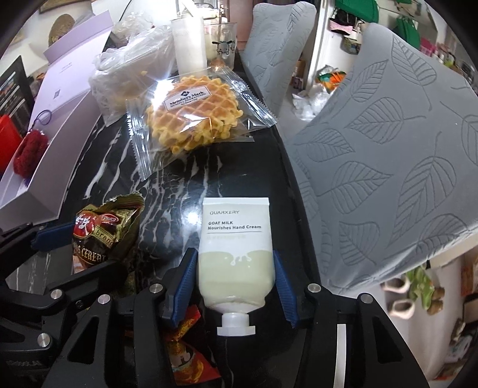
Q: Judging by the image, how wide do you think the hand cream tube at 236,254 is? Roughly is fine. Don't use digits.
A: Five centimetres
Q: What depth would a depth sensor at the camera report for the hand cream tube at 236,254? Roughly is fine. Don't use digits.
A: Eleven centimetres
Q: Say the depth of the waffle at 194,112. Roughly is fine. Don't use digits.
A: Fourteen centimetres
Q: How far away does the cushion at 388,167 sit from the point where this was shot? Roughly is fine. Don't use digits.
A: Twenty-two centimetres
